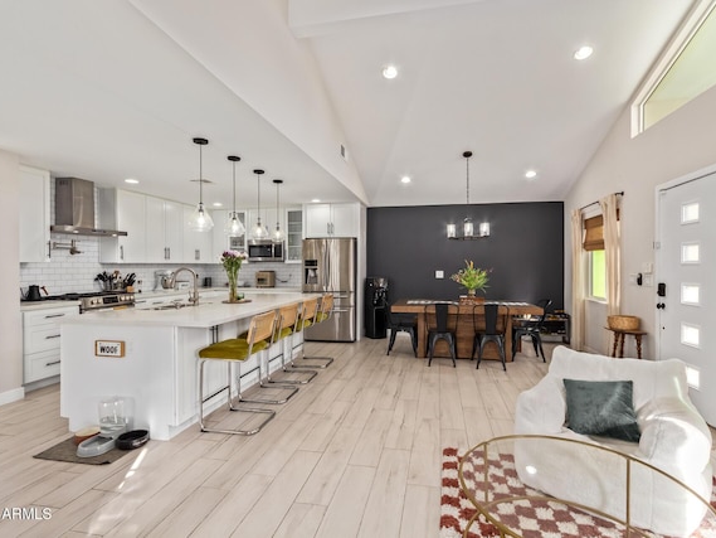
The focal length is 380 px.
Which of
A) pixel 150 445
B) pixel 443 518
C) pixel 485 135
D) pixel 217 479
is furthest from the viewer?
pixel 485 135

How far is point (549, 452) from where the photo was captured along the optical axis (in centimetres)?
192

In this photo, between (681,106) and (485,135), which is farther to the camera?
(485,135)

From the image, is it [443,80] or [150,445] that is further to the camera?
[443,80]

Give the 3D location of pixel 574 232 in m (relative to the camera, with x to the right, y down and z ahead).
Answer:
(3.37, -0.57, 5.89)

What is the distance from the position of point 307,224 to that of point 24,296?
12.7ft

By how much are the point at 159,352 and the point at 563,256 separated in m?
6.36

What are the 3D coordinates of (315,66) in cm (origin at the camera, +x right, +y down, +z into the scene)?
(-43, -206, 389)

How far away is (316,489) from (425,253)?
5363 mm

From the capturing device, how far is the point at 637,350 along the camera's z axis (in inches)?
160

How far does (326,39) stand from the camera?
3647 mm

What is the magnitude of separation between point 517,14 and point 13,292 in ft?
18.0

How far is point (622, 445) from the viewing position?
2022mm

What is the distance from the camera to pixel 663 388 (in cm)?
217

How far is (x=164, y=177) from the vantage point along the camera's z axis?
480 centimetres

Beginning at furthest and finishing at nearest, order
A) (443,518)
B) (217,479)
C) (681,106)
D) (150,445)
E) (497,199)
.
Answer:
1. (497,199)
2. (681,106)
3. (150,445)
4. (217,479)
5. (443,518)

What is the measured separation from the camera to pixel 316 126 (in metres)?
4.00

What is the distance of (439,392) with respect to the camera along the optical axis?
3.96 m

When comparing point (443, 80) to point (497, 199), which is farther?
point (497, 199)

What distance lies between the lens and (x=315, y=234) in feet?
22.0

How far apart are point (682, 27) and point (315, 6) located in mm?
3399

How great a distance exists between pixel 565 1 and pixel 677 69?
163cm

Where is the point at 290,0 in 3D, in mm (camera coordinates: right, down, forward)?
(-568, -2253, 3229)
